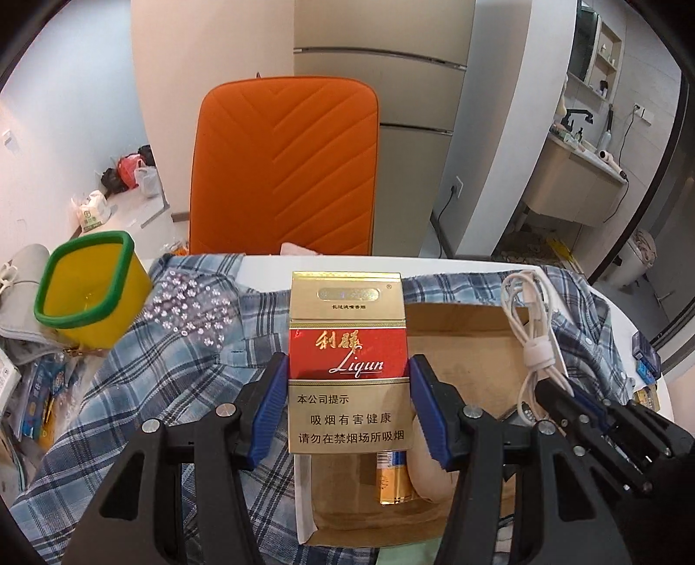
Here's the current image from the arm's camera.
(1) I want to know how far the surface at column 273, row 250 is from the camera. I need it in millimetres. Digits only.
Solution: 532
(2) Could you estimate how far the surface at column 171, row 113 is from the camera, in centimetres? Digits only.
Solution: 92.9
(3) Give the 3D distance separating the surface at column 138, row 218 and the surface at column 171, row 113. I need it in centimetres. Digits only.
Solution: 96.4
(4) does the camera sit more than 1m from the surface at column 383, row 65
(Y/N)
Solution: N
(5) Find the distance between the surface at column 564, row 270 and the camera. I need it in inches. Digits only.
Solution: 12.5
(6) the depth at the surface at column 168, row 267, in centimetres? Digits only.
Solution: 28.1
